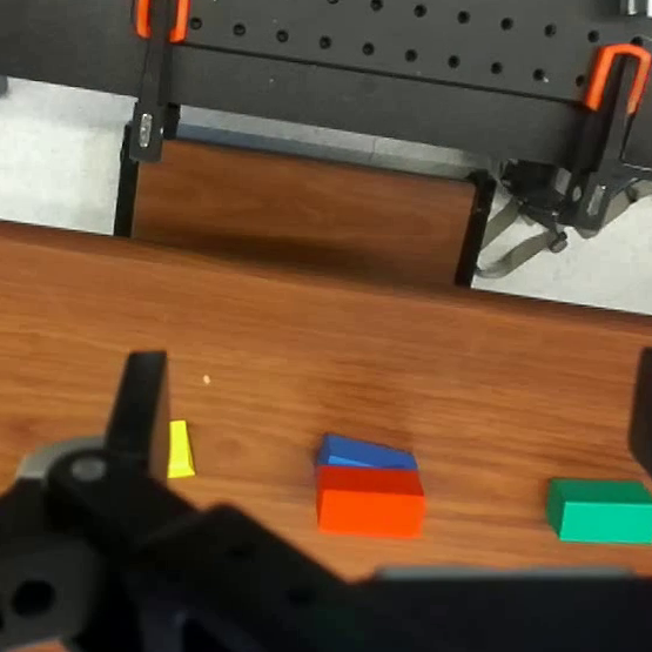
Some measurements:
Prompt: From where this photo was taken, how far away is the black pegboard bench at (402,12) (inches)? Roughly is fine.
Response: about 19 in

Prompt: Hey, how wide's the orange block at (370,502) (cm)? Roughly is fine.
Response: about 4 cm

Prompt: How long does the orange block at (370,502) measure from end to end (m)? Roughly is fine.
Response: about 0.07 m

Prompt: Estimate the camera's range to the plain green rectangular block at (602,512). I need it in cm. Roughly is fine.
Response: about 54 cm

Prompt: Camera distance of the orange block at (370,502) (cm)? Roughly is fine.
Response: about 52 cm

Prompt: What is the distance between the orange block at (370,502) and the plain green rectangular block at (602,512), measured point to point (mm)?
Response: about 150 mm

